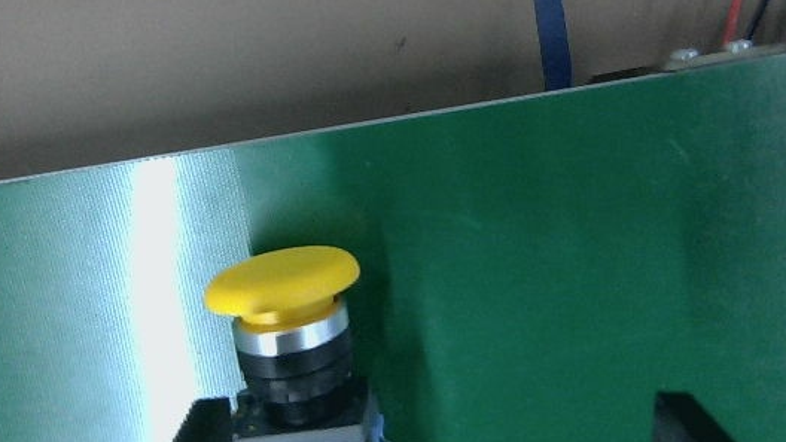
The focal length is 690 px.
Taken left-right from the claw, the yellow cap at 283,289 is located 3.7 centimeters left.
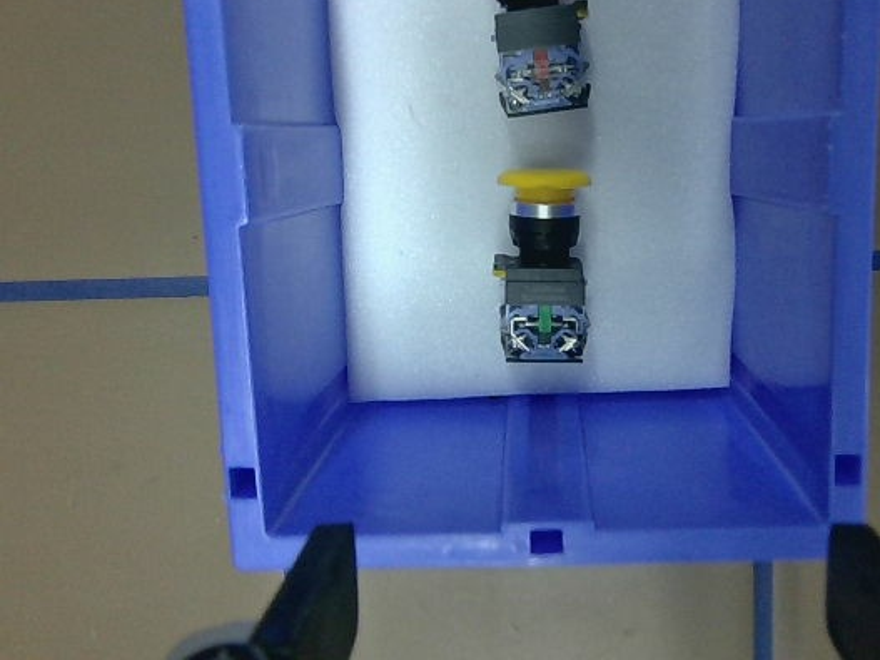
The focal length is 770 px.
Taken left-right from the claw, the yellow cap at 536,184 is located 1.4 centimeters left.
